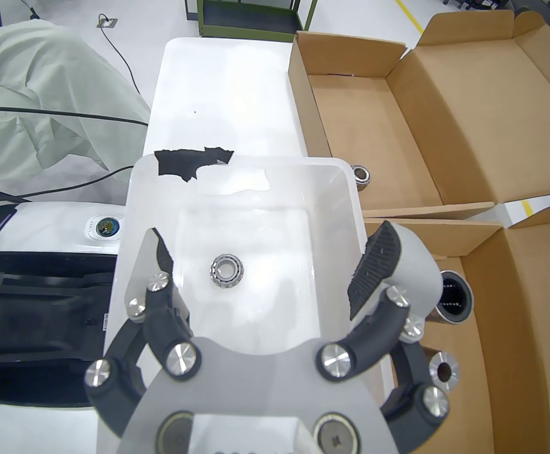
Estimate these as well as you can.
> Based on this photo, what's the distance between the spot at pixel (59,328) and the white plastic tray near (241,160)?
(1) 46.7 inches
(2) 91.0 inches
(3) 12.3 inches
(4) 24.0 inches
(4)
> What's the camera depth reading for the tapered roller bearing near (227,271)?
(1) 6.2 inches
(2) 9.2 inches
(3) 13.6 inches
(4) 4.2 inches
(2)
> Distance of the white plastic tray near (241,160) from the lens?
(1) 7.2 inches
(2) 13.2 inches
(1)
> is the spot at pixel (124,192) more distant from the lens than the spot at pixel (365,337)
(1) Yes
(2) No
(1)
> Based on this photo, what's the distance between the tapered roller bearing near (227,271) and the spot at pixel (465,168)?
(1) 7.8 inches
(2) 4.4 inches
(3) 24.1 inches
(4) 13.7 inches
(4)
